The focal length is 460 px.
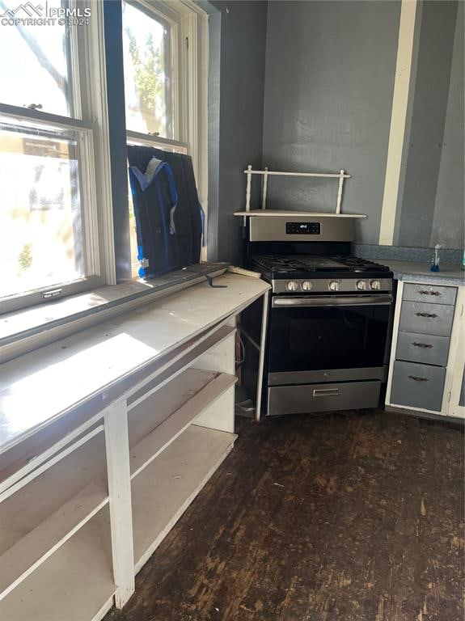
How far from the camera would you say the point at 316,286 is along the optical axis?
2.58 m

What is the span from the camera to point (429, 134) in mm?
3043

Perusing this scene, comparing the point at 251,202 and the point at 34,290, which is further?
the point at 251,202

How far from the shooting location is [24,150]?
5.28 ft

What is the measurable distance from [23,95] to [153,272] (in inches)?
35.7

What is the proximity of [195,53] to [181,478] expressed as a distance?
2.25 metres

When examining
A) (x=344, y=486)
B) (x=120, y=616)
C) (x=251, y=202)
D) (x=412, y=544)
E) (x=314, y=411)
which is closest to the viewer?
(x=120, y=616)

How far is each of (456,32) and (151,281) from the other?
252 cm

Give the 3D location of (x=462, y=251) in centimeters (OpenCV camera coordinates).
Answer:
(156, -40, 310)

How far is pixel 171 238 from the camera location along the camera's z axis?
2285mm

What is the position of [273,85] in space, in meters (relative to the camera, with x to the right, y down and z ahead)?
(0.30, -1.64, 3.31)

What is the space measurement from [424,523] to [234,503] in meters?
0.80

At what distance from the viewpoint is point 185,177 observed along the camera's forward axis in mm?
2391

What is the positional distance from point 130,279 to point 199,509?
1072mm

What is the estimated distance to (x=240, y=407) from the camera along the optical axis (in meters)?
2.79

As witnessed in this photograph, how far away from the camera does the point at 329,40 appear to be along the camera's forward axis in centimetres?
314

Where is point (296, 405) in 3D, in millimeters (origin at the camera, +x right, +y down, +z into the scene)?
(383, 570, 2734)

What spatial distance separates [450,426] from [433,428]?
111 mm

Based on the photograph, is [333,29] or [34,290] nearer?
[34,290]

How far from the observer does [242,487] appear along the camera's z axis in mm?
2104

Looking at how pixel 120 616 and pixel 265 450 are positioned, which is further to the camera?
pixel 265 450

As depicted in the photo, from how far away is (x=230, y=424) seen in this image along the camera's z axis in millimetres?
2451

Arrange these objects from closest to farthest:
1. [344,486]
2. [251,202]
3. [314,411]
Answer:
[344,486], [314,411], [251,202]
